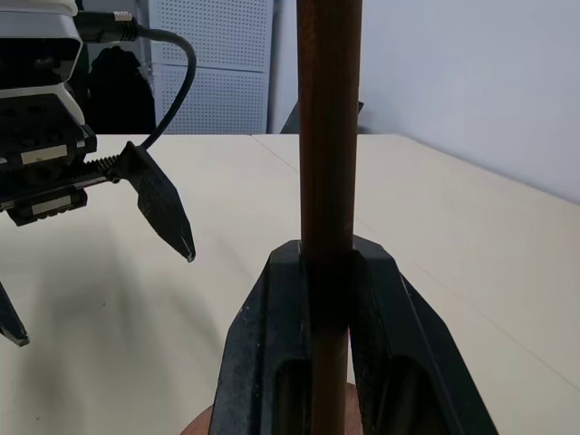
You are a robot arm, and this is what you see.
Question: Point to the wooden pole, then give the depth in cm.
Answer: (328, 181), 7.4 centimeters

